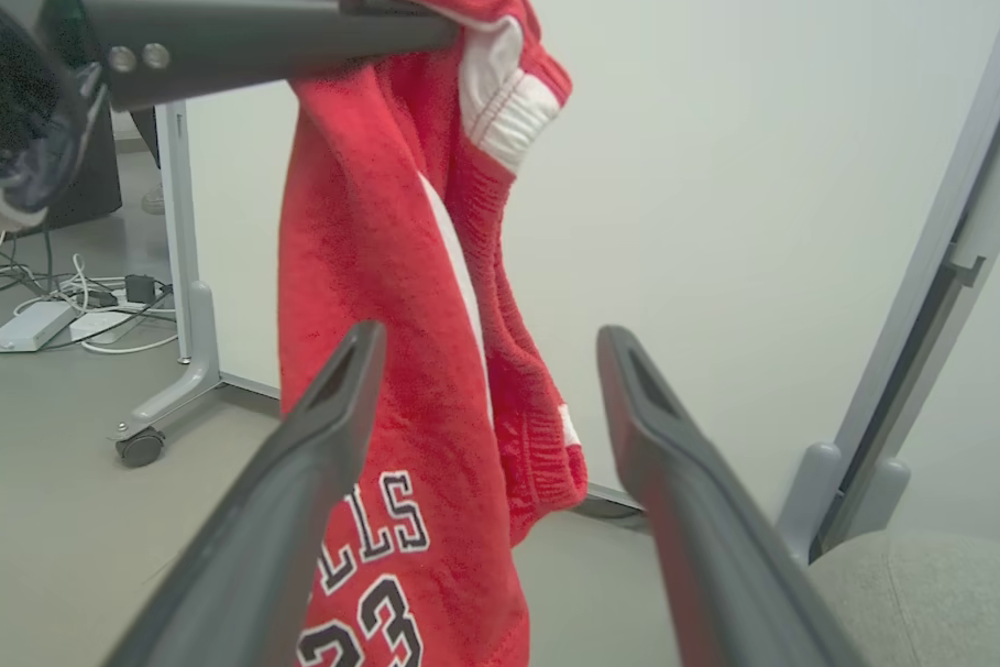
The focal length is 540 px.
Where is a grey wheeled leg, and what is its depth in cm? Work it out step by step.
Pixel: (140, 440)
Opposite edges: (135, 466), (214, 317)
Span in pixels = √((214 - 135)² + (466 - 317)²) = 169 px
True span ≈ 26.2 cm
Depth = focal length × true span / span in pixels = 540 × 26.2 / 169 = 83.7 cm
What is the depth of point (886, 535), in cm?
41.2
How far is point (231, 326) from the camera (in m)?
0.916
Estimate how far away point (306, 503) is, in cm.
7.2
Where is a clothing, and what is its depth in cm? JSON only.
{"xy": [424, 124], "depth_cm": 13.6}
